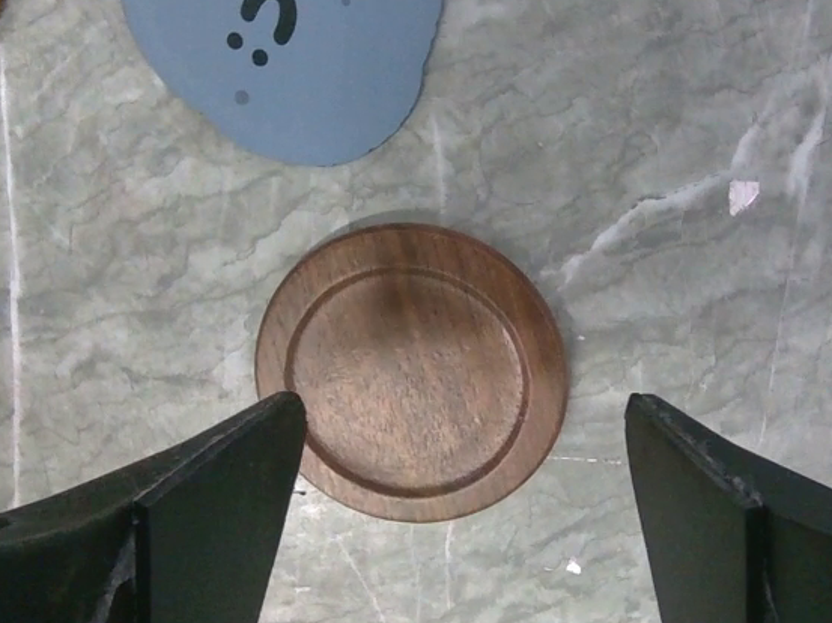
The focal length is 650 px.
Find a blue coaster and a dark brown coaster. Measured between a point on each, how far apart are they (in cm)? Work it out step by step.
Blue coaster: pixel (288, 47), depth ~ 16.8 cm
Dark brown coaster: pixel (412, 345), depth ~ 18.5 cm
Difference in the image plane ~ 8.3 cm
Depth difference = 18.5 - 16.8 = 1.7 cm
Distance = sqrt(difference in the image plane**2 + depth difference**2) = sqrt(8.3**2 + 1.7**2) = 8.5 cm
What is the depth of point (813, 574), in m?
0.062
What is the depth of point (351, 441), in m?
0.195
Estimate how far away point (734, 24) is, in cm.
16.2
